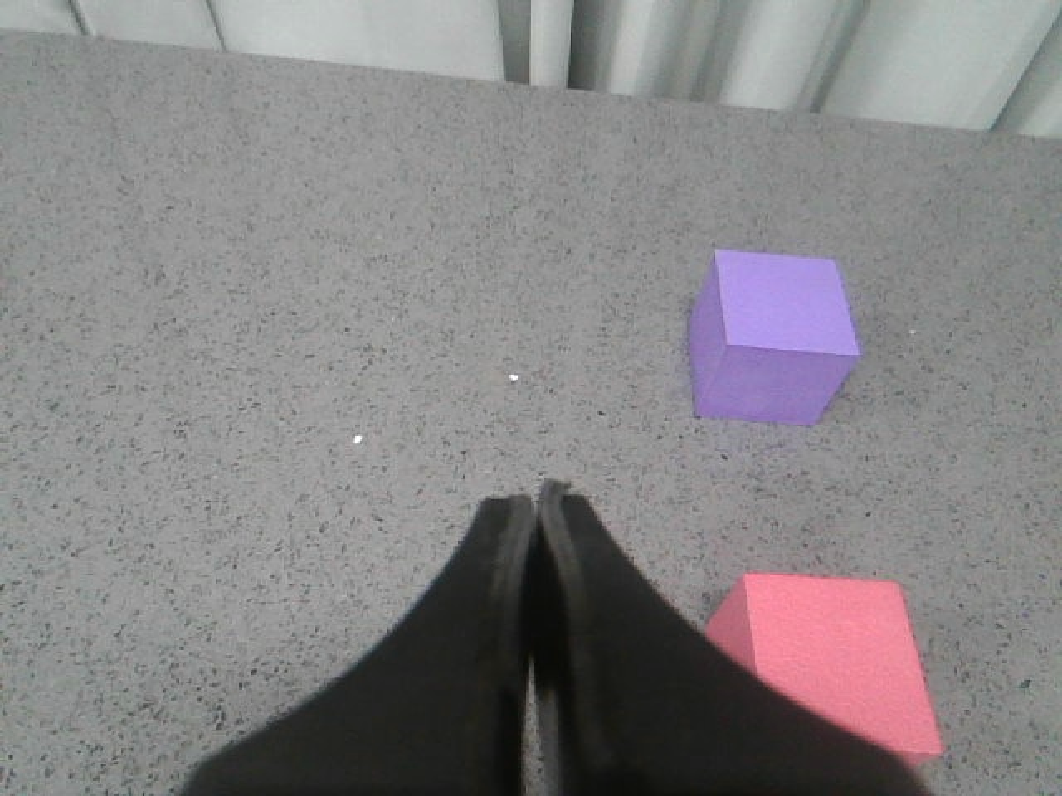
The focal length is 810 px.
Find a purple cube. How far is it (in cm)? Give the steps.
Pixel: (772, 335)
Edges: (691, 331), (857, 344)
Apparent span = sqrt((857 - 691)^2 + (344 - 331)^2) = 167 px
Actual span ≈ 8.3 cm
Distance = focal length * actual span / apparent span = 810 * 8.3 / 167 = 40.3 cm
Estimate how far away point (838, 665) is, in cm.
28.6
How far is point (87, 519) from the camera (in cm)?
35.9
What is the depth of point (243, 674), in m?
0.325
